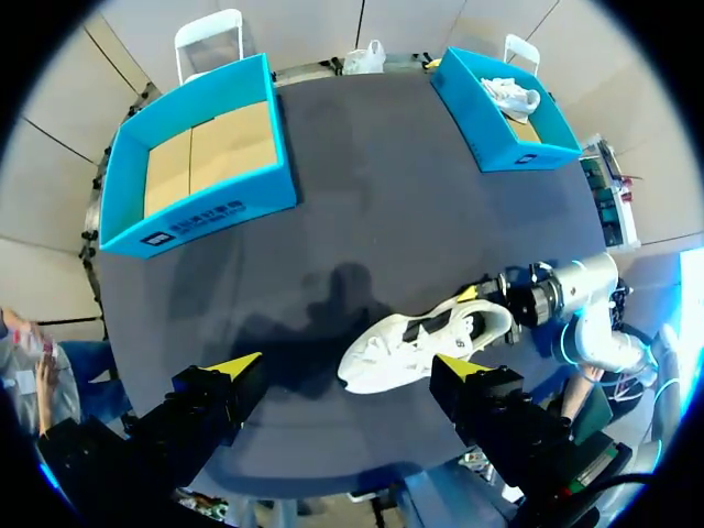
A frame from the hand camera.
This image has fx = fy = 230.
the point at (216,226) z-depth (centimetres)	36
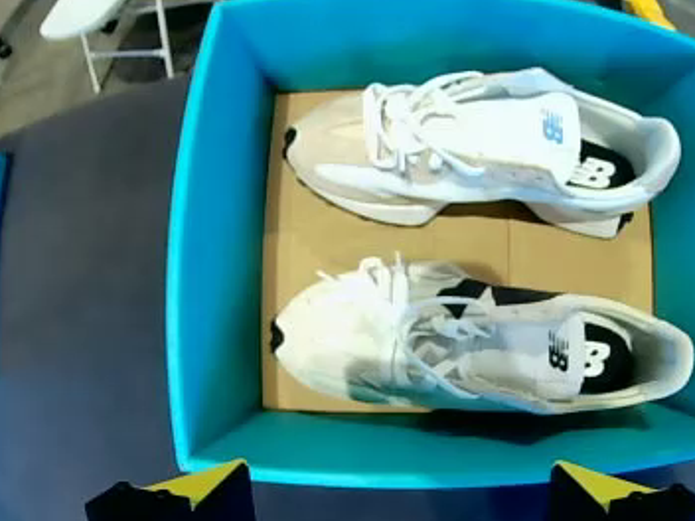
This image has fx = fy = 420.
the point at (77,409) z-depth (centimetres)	37
